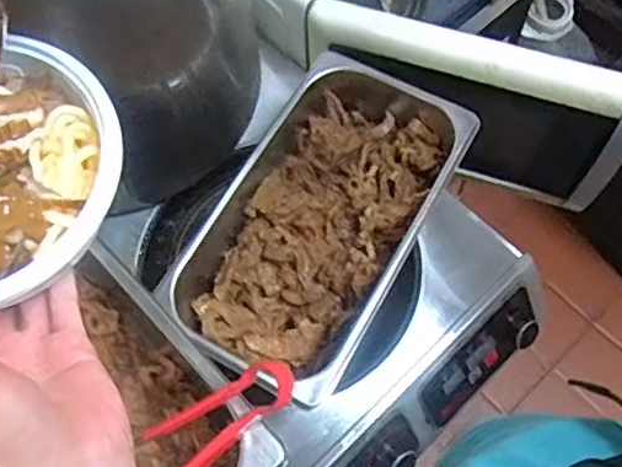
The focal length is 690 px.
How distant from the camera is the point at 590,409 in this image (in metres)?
1.439

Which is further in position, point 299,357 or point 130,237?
point 130,237

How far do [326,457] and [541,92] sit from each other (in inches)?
16.10

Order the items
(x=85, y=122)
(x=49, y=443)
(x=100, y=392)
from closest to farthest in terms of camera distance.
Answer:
(x=49, y=443)
(x=100, y=392)
(x=85, y=122)

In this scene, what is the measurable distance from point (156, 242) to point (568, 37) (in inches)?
38.91

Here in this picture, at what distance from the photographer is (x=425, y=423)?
669 millimetres

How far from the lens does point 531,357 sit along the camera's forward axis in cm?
149.6

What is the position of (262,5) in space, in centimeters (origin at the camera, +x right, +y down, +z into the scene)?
(-5.4, -25.4, 76.5)

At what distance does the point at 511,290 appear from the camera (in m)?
0.675

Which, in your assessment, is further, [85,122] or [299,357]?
[299,357]

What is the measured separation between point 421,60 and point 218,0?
0.722 feet

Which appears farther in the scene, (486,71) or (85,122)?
(486,71)

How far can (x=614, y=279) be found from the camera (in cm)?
152.3

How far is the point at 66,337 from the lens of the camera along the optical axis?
38.7 centimetres

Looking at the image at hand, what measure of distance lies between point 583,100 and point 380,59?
0.677 feet

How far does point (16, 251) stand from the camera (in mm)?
349

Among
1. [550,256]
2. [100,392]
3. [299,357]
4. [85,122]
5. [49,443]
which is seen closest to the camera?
[49,443]

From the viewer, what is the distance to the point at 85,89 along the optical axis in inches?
15.28

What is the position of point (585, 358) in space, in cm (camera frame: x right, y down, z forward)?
(60.4, 27.4, 151.2)

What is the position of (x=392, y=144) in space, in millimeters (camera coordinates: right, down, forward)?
(82, -90, 691)

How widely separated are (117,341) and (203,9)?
12.52 inches

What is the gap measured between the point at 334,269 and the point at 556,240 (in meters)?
1.026

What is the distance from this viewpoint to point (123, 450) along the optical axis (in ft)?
1.132
